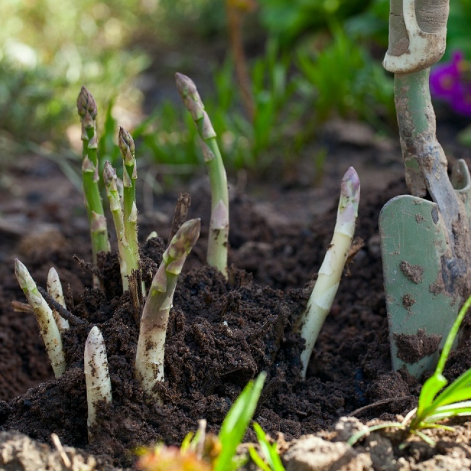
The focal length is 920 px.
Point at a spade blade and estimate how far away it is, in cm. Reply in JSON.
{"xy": [416, 281], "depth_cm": 62.7}
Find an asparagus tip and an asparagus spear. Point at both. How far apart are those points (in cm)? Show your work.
Asparagus tip: at (350, 189), depth ≈ 63.1 cm
Asparagus spear: at (331, 265), depth ≈ 64.1 cm
Offset in the image plane ≈ 5.4 cm
Depth offset = 64.1 - 63.1 = 1.0 cm
Distance = √(offset in the image plane² + depth offset²) = √(5.4² + 1.0²) = 5.5 cm
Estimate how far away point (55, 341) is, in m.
0.603
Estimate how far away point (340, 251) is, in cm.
63.8
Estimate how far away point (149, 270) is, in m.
0.610
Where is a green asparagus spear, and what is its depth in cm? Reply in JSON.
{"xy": [214, 175], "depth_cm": 67.1}
